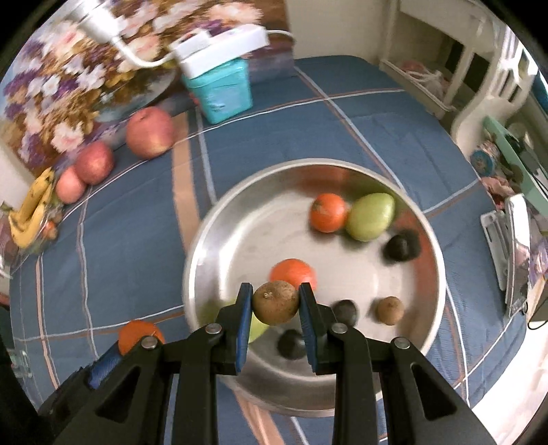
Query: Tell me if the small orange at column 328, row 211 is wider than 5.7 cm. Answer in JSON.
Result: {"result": false}
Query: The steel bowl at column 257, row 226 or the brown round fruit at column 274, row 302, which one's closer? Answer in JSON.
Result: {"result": "brown round fruit"}
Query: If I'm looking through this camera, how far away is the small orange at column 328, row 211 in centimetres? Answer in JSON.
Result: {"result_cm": 17.6}
